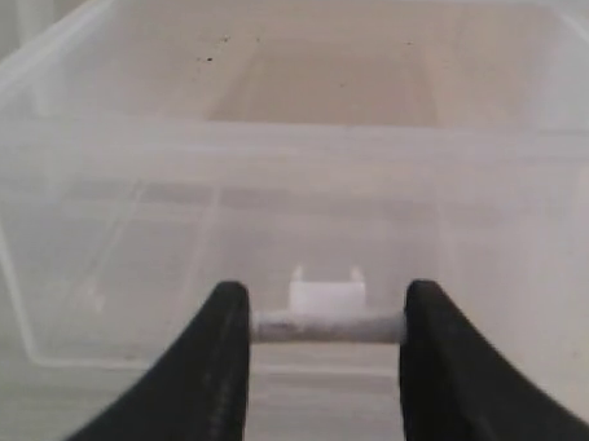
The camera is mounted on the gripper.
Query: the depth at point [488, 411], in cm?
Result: About 7.4 centimetres.
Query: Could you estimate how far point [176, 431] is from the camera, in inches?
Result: 2.9 inches, roughly.
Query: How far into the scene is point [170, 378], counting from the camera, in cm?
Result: Depth: 8.3 centimetres.
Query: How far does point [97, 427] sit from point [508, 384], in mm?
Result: I get 48 millimetres.
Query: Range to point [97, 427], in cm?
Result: Point [97, 427] sits about 7.4 centimetres away.
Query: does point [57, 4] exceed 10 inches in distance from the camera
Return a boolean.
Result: false
